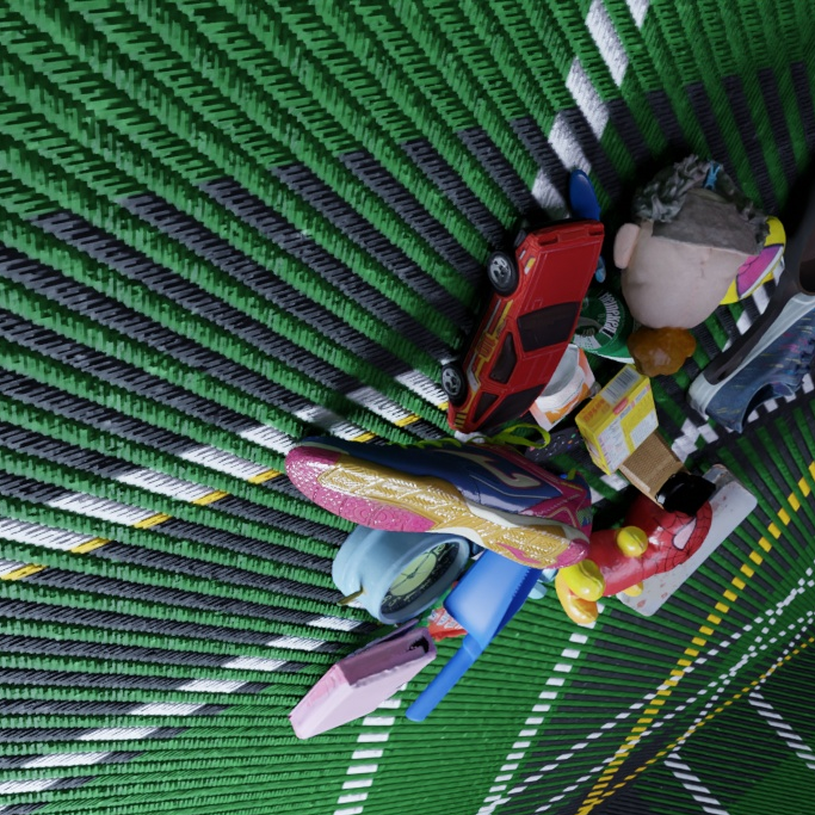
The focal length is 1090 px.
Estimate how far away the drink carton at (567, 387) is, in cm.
96.2
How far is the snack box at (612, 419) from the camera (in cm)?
106.3
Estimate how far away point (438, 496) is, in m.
0.777
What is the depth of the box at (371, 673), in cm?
102.4
